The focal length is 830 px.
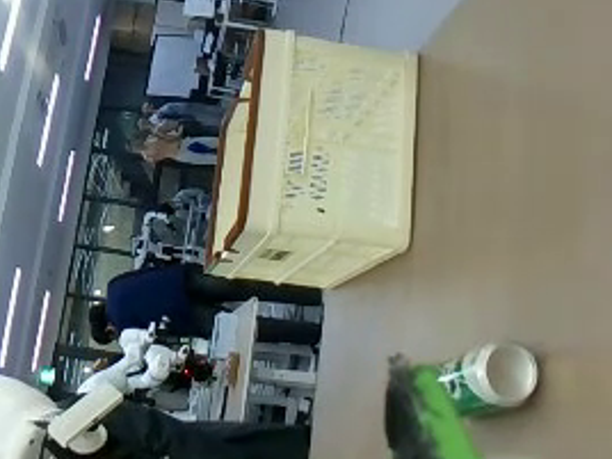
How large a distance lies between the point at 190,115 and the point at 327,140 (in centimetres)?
410.2

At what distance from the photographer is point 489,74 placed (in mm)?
792

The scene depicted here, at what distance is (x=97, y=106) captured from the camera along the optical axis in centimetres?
501.8

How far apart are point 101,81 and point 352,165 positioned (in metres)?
4.314

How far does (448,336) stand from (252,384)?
2.442m

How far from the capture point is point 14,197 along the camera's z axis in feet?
15.177

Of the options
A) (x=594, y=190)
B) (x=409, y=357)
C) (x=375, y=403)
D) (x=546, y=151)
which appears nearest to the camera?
(x=594, y=190)

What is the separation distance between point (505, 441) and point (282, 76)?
0.493 m

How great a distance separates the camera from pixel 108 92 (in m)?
5.000

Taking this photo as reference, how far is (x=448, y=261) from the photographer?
841mm

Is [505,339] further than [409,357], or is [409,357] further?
[409,357]

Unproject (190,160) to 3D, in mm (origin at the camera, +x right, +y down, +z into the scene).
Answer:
(-693, -412, 4945)

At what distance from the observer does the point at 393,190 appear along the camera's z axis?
0.962m

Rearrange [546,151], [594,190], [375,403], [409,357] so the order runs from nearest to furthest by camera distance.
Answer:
[594,190], [546,151], [409,357], [375,403]

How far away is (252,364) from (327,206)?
2.217 m

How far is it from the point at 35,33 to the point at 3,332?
5.992 feet

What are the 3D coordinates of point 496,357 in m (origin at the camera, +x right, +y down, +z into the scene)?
(0.151, 0.101, 0.637)

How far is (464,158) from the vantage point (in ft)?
2.725

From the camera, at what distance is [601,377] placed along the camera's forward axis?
0.527m

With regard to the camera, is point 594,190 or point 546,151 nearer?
point 594,190

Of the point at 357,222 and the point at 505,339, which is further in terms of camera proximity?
the point at 357,222

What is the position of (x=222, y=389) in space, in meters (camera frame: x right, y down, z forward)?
(-0.318, 0.632, 3.210)

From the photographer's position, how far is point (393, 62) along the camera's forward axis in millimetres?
984
